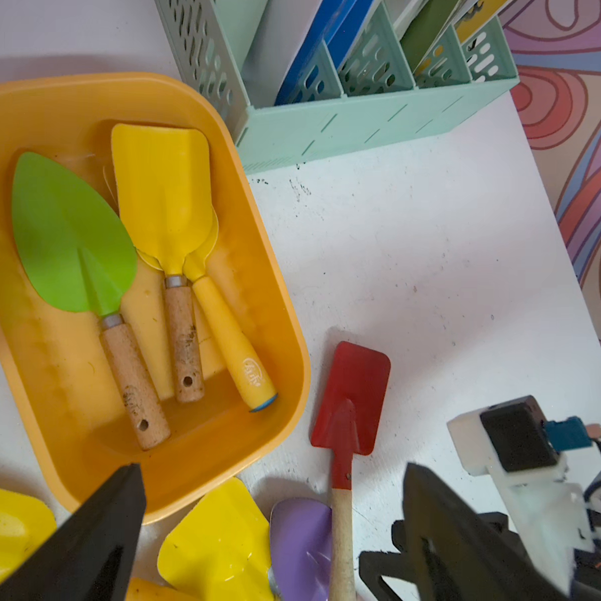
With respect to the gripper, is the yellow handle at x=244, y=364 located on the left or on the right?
left
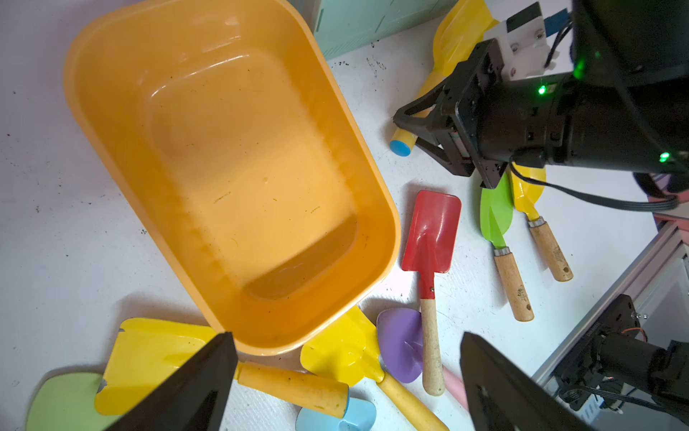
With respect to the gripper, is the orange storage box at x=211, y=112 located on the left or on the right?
left
